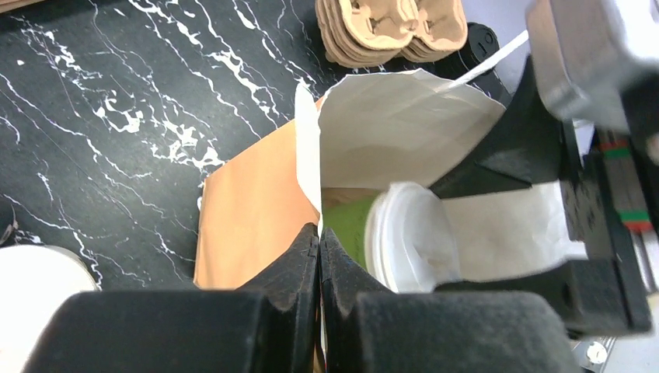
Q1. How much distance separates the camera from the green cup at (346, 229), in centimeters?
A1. 21.9

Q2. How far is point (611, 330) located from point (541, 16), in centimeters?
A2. 9.4

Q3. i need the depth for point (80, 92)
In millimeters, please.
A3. 323

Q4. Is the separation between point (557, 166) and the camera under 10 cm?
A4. nope

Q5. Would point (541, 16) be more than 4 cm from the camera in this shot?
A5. yep

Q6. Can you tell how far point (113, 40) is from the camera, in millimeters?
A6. 339

